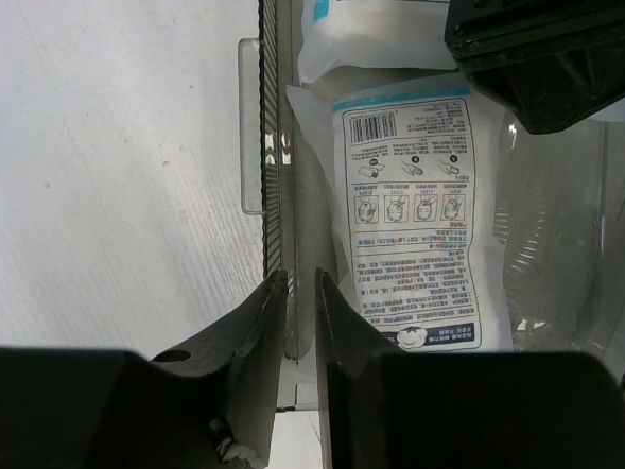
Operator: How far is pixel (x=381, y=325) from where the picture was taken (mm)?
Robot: ~170 millimetres
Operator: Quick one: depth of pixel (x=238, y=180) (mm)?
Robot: ~217 millimetres
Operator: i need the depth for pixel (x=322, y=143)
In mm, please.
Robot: ~193 millimetres
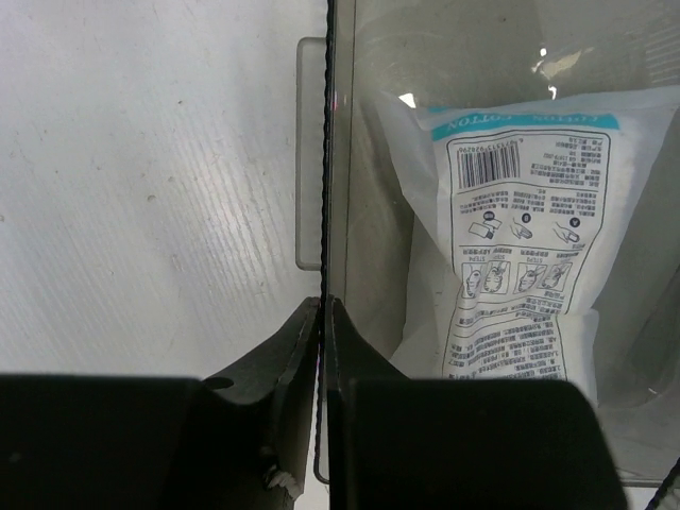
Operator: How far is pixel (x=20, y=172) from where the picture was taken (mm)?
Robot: ~171 millimetres
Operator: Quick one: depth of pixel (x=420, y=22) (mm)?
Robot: ~158 millimetres
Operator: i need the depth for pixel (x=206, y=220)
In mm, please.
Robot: ~178 millimetres
